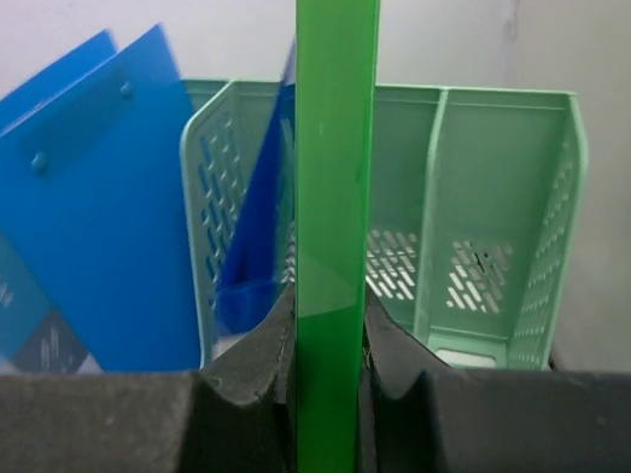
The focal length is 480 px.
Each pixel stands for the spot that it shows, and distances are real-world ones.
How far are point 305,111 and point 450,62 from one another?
1.510 feet

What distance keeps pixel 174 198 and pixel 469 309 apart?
28.5 centimetres

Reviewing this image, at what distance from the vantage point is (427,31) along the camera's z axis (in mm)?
463

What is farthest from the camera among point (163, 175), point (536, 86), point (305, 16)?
point (536, 86)

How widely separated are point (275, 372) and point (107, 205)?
239 mm

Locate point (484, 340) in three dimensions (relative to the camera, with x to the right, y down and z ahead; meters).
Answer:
(0.167, 0.103, 0.467)

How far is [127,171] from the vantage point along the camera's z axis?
302 millimetres

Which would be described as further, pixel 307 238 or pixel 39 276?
pixel 39 276

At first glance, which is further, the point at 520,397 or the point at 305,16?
the point at 305,16

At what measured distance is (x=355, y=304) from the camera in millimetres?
87

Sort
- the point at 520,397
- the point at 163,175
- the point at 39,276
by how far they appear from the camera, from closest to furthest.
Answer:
1. the point at 520,397
2. the point at 39,276
3. the point at 163,175

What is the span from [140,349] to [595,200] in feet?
1.188

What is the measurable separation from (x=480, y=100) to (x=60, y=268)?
27.5 centimetres

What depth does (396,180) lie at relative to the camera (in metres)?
0.373

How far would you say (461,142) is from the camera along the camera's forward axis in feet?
1.104

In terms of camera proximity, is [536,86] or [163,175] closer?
[163,175]

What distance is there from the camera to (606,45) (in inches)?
12.88

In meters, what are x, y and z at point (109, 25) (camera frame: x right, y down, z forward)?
(-0.199, -0.204, 0.454)

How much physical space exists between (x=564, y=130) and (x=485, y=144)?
0.051 metres

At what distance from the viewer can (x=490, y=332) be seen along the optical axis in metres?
0.458

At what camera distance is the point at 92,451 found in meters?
0.032

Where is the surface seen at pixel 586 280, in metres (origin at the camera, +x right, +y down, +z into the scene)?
(0.237, 0.038, 0.406)

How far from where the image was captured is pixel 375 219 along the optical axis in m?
0.408
